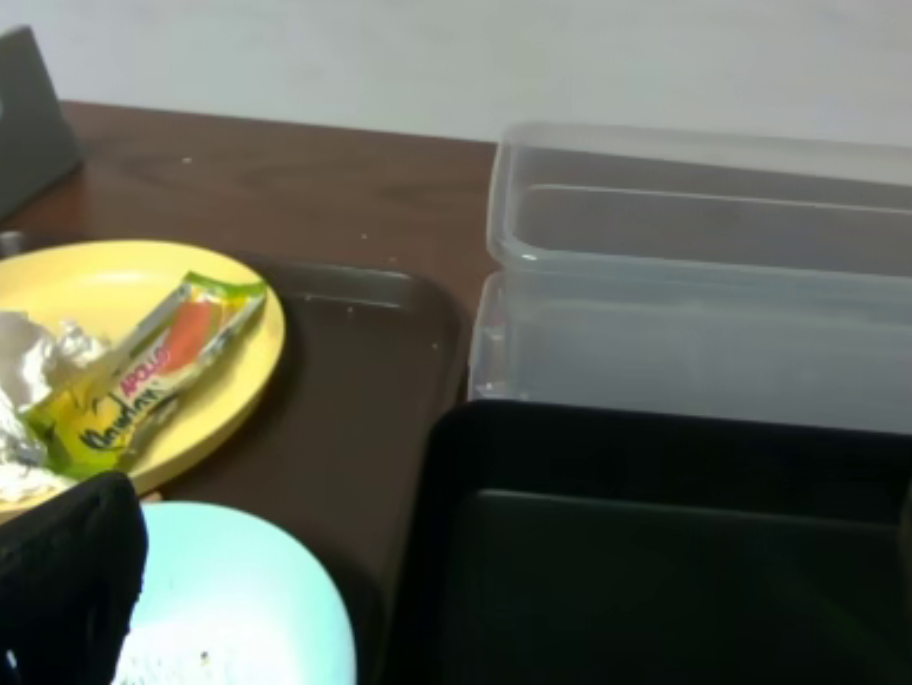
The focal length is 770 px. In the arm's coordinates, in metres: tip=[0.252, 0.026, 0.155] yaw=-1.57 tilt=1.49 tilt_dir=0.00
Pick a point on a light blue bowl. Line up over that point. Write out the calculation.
Light blue bowl: at (237, 622)
Where the gripper would land: below the image
Error right in the image ≈ -0.077 m
Error up in the image ≈ 0.081 m
Image right, in the arm's axes = (cos(yaw), sin(yaw)) = (cos(-1.57), sin(-1.57)) = (0.001, -1.000)
Image up, in the arm's axes = (-sin(yaw), cos(yaw)) = (1.000, 0.001)
Move = error right * image right + error up * image up = -0.077 * (0.001, -1.000) + 0.081 * (1.000, 0.001) = (0.081, 0.077) m
New position = tip + move = (0.252, 0.026) + (0.081, 0.077) = (0.333, 0.103) m
Length of the move = sqrt(0.081^2 + 0.077^2) = 0.112 m
Lined up to begin with (within 0.02 m)? 0.112 >= 0.02, so no
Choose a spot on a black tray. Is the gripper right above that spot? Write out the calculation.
Black tray: at (646, 546)
Where the gripper would land: below the image
Error right in the image ≈ 0.058 m
Error up in the image ≈ 0.134 m
Image right, in the arm's axes = (cos(yaw), sin(yaw)) = (cos(-1.57), sin(-1.57)) = (0.001, -1.000)
Image up, in the arm's axes = (-sin(yaw), cos(yaw)) = (1.000, 0.001)
Move = error right * image right + error up * image up = 0.058 * (0.001, -1.000) + 0.134 * (1.000, 0.001) = (0.134, -0.058) m
New position = tip + move = (0.252, 0.026) + (0.134, -0.058) = (0.386, -0.032) m
Length of the move = sqrt(0.134^2 + (-0.058)^2) = 0.146 m
Lined up (within 0.02 m)? 0.146 >= 0.02, so no
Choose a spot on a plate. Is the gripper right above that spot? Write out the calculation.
Plate: at (95, 282)
Where the gripper would land: below the image
Error right in the image ≈ -0.213 m
Error up in the image ≈ 0.274 m
Image right, in the arm's axes = (cos(yaw), sin(yaw)) = (cos(-1.57), sin(-1.57)) = (0.001, -1.000)
Image up, in the arm's axes = (-sin(yaw), cos(yaw)) = (1.000, 0.001)
Move = error right * image right + error up * image up = -0.213 * (0.001, -1.000) + 0.274 * (1.000, 0.001) = (0.274, 0.213) m
New position = tip + move = (0.252, 0.026) + (0.274, 0.213) = (0.526, 0.239) m
Length of the move = sqrt(0.274^2 + 0.213^2) = 0.347 m
Lined up (within 0.02 m)? 0.347 >= 0.02, so no
